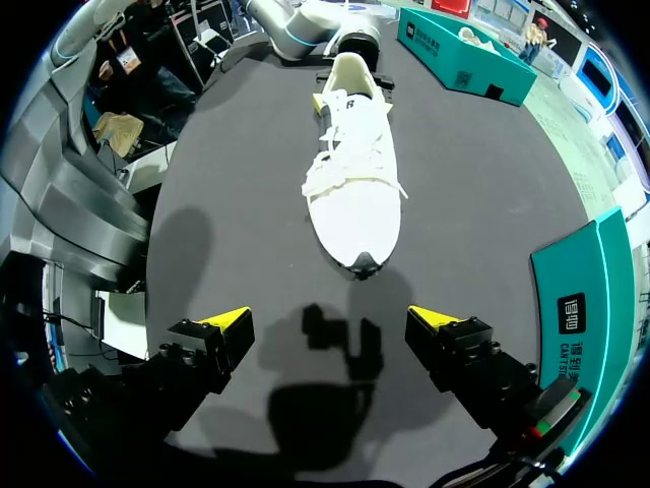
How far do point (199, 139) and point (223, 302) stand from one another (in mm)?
321

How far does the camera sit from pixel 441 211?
0.262m

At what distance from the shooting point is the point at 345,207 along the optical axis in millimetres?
210

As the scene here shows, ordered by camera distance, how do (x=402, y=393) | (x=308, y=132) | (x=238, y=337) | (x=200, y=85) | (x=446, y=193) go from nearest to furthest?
(x=238, y=337), (x=402, y=393), (x=446, y=193), (x=308, y=132), (x=200, y=85)

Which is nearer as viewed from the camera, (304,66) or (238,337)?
(238,337)

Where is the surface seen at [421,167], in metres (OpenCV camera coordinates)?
(0.137, -0.099, 0.288)

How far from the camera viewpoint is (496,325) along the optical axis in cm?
20.1

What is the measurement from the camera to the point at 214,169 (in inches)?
12.24

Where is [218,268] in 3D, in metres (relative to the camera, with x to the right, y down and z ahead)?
(-0.144, 0.046, 0.252)

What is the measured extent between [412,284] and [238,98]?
1.630 feet

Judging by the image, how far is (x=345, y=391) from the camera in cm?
19.4

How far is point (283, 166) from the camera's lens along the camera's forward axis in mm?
301

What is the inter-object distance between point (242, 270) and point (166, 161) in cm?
74.3

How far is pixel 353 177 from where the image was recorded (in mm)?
210

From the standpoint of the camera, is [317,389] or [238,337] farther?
[317,389]

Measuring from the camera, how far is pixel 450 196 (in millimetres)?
269

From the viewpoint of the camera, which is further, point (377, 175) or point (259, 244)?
point (259, 244)

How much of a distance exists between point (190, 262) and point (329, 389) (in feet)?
0.806

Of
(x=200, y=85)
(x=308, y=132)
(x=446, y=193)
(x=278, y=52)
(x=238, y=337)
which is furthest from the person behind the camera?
(x=200, y=85)

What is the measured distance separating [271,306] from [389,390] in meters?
0.171

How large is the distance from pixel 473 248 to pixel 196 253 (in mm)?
380

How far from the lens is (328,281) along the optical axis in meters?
0.241

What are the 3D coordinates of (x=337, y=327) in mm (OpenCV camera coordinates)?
(9, 104, 222)
